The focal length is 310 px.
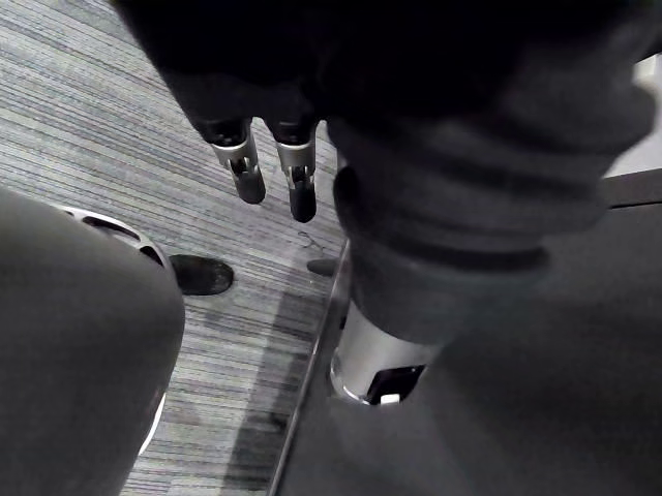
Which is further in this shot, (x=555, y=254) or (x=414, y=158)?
(x=555, y=254)

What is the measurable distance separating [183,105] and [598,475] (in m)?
0.211

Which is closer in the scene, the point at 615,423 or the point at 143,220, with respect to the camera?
the point at 615,423

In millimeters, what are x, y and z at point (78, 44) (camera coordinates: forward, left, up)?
(479, 405, 333)

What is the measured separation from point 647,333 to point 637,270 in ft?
0.105

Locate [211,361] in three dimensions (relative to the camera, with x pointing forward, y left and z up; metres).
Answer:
(0.571, 0.232, -0.186)

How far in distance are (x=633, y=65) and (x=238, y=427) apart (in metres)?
0.695

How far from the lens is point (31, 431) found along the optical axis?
85 mm

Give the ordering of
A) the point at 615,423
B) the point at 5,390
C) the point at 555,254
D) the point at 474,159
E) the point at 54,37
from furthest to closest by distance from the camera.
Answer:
the point at 54,37 > the point at 555,254 > the point at 615,423 > the point at 5,390 > the point at 474,159

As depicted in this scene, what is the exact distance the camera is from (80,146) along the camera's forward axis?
0.489 m

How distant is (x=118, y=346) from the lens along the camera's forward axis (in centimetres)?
12.1

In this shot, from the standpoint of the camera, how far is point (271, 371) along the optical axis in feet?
2.013

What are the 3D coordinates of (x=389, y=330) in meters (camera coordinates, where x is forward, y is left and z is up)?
(0.091, -0.015, -0.021)

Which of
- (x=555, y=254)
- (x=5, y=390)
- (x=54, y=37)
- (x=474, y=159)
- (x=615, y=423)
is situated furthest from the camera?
(x=54, y=37)

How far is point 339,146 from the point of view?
0.066 metres

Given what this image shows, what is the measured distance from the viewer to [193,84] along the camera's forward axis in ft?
0.216

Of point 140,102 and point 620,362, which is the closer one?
point 620,362

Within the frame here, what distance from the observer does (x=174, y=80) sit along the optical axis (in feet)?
0.221

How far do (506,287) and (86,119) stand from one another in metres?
0.645

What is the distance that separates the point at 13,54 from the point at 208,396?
0.622m

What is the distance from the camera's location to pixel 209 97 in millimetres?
70

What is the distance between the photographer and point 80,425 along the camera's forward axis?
0.340 ft
